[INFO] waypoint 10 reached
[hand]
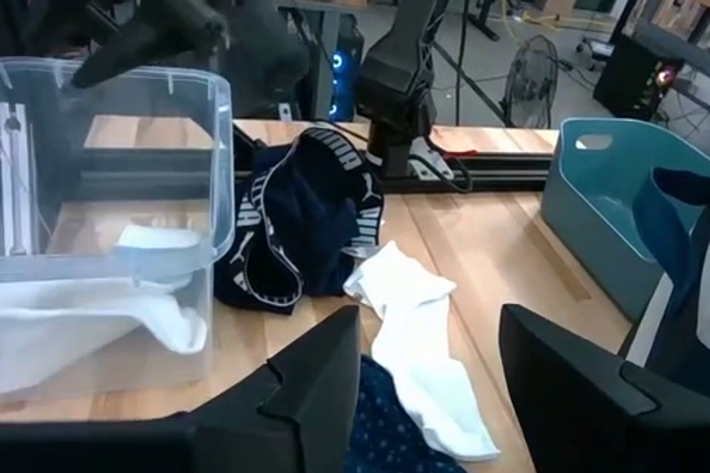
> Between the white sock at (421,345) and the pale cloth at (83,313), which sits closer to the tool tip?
The pale cloth.
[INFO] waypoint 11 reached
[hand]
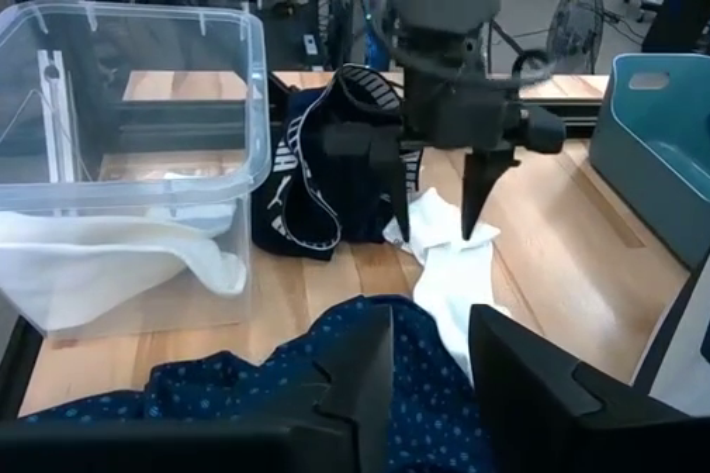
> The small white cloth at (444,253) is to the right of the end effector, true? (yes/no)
Yes.
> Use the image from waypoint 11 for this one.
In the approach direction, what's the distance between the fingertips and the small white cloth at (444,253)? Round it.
30 cm.
